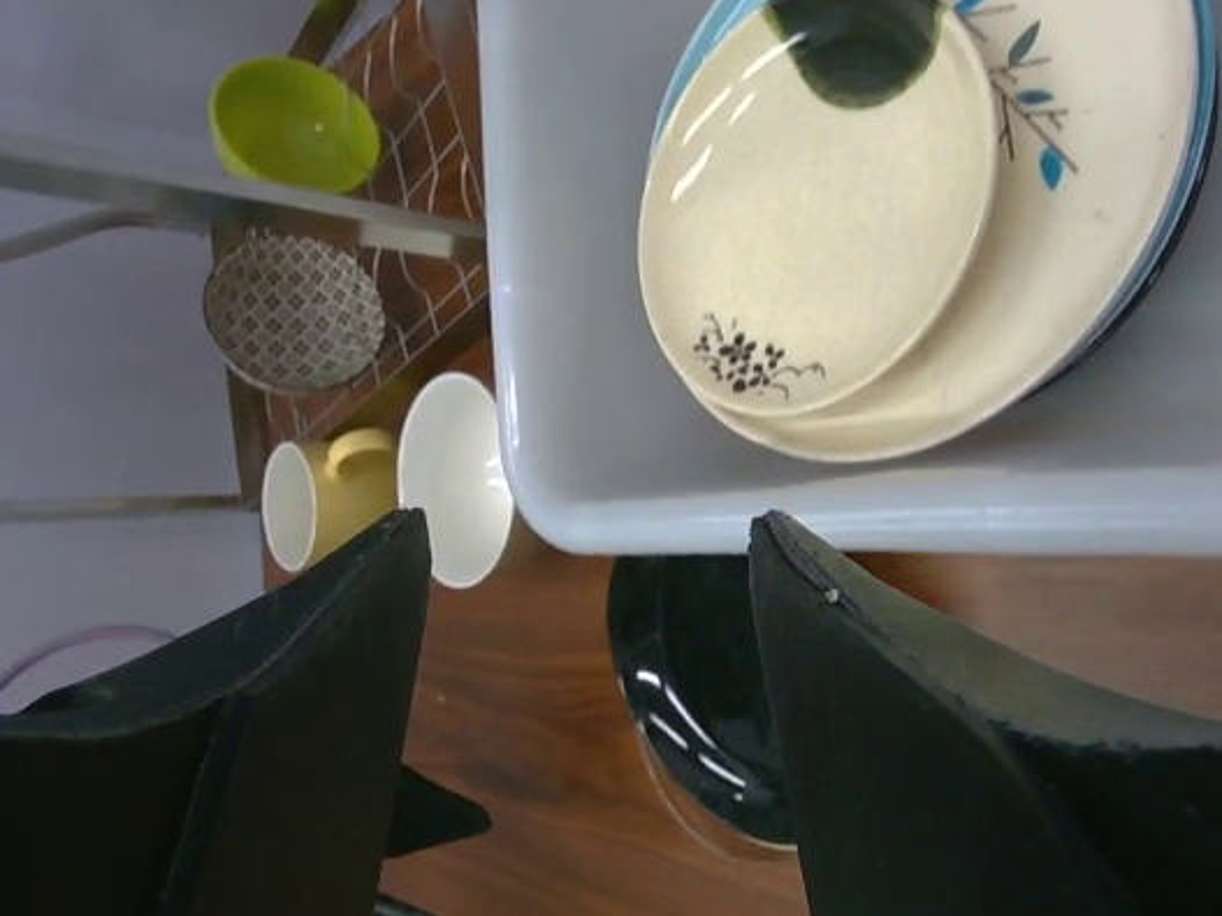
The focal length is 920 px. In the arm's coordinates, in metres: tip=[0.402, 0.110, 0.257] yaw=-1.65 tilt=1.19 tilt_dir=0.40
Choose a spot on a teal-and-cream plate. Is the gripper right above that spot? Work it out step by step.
Teal-and-cream plate: pixel (1097, 126)
Spot straight below the gripper: (952, 515)
Offset right in the image ≈ 0.021 m
Offset up in the image ≈ 0.109 m
Image right, in the arm's axes = (cos(yaw), sin(yaw)) = (cos(-1.65), sin(-1.65)) = (-0.079, -0.997)
Image up, in the arm's axes = (-sin(yaw), cos(yaw)) = (0.997, -0.079)
Move = offset right · image right + offset up · image up = 0.021 · (-0.079, -0.997) + 0.109 · (0.997, -0.079) = (0.107, -0.030) m
Goal = tip + move = (0.402, 0.110) + (0.107, -0.030) = (0.509, 0.080) m
Length of the move = √(0.107² + (-0.030)²) = 0.111 m
Lined up (within 0.02 m)? 0.111 ≥ 0.02, so no
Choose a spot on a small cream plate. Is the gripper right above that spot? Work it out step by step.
Small cream plate: pixel (819, 219)
Spot straight below the gripper: (952, 515)
Offset right in the image ≈ -0.070 m
Offset up in the image ≈ 0.103 m
Image right, in the arm's axes = (cos(yaw), sin(yaw)) = (cos(-1.65), sin(-1.65)) = (-0.079, -0.997)
Image up, in the arm's axes = (-sin(yaw), cos(yaw)) = (0.997, -0.079)
Move = offset right · image right + offset up · image up = -0.070 · (-0.079, -0.997) + 0.103 · (0.997, -0.079) = (0.108, 0.062) m
Goal = tip + move = (0.402, 0.110) + (0.108, 0.062) = (0.510, 0.172) m
Length of the move = √(0.108² + 0.062²) = 0.125 m
Lined up (within 0.02 m)? 0.125 ≥ 0.02, so no
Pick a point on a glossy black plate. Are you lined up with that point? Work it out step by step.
Glossy black plate: pixel (703, 706)
Spot straight below the gripper: (952, 515)
Offset right in the image ≈ -0.179 m
Offset up in the image ≈ -0.091 m
Image right, in the arm's axes = (cos(yaw), sin(yaw)) = (cos(-1.65), sin(-1.65)) = (-0.079, -0.997)
Image up, in the arm's axes = (-sin(yaw), cos(yaw)) = (0.997, -0.079)
Move = offset right · image right + offset up · image up = -0.179 · (-0.079, -0.997) + (-0.091) · (0.997, -0.079) = (-0.077, 0.186) m
Goal = tip + move = (0.402, 0.110) + (-0.077, 0.186) = (0.325, 0.296) m
Length of the move = √((-0.077)² + 0.186²) = 0.201 m
Lined up (within 0.02 m)? 0.201 ≥ 0.02, so no
